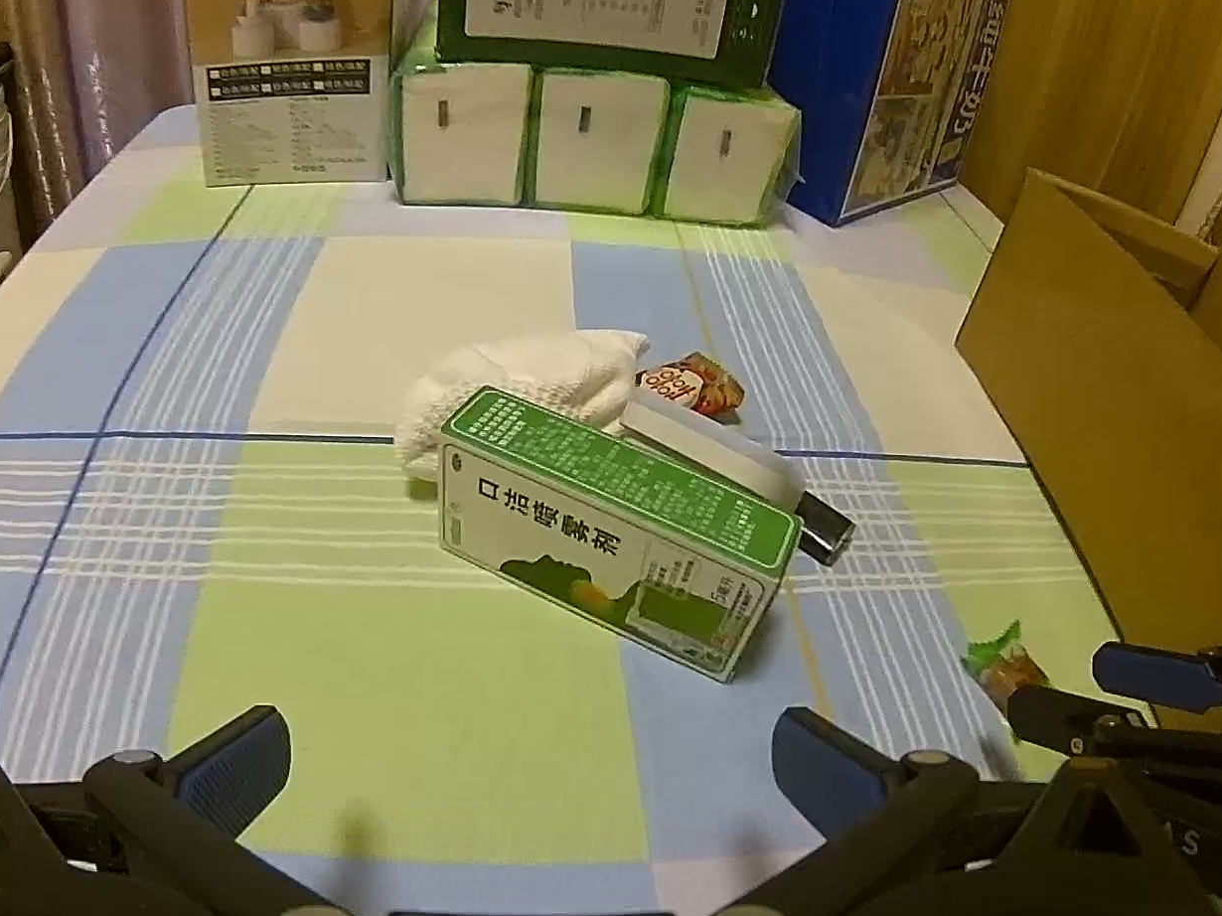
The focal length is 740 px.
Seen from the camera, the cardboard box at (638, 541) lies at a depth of 22 cm.
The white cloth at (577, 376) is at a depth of 27 cm.
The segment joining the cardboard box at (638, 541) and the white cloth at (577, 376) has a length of 8 cm.
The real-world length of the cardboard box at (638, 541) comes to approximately 11 cm.
